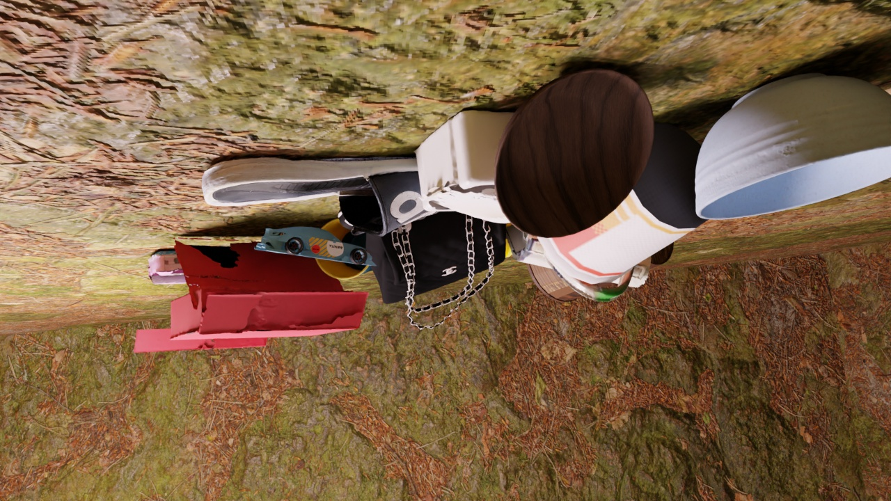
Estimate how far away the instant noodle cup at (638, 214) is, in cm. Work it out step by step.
Edge pixels: (562, 274), (696, 141)
True span ≈ 16.9 cm
Apparent span = sqrt((696 - 562)^2 + (274 - 141)^2) = 189 px
Focal length ≈ 640 px
Distance = focal length * true span / apparent span = 640 * 16.9 / 189 = 57.2 cm
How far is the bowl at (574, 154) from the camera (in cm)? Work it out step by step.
Edge pixels: (575, 72), (575, 233)
True span ≈ 10.8 cm
Apparent span = 233 - 72 = 161 px
Distance = focal length * true span / apparent span = 640 * 10.8 / 161 = 42.9 cm
